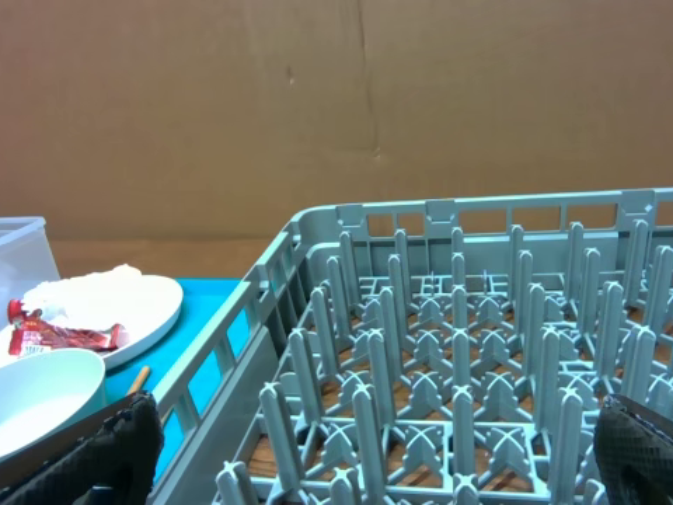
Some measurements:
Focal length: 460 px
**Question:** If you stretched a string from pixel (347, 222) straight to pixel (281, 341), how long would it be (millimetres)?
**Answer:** 149

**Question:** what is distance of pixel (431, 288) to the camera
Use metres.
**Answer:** 0.468

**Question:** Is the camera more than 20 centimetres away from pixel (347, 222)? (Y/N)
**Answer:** Y

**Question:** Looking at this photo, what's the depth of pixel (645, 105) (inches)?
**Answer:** 18.8

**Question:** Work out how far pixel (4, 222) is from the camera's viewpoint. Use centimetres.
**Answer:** 60.3

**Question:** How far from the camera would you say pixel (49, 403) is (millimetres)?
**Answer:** 401

